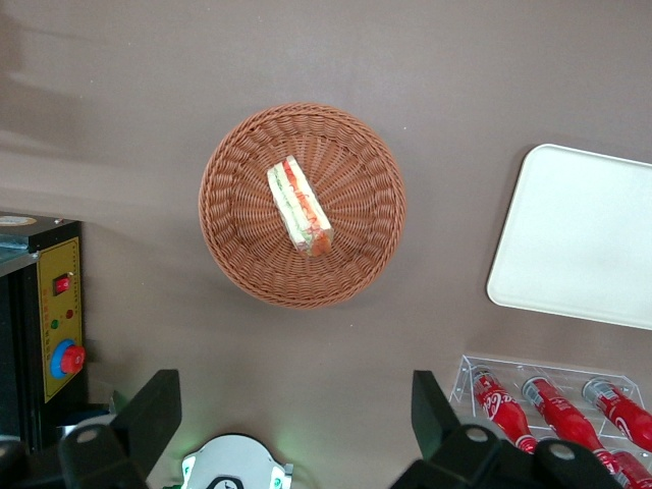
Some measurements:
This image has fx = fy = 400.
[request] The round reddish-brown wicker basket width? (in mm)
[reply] 291mm
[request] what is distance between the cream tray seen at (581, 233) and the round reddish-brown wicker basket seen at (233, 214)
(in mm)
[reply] 554mm
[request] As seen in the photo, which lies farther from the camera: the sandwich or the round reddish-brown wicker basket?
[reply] the round reddish-brown wicker basket
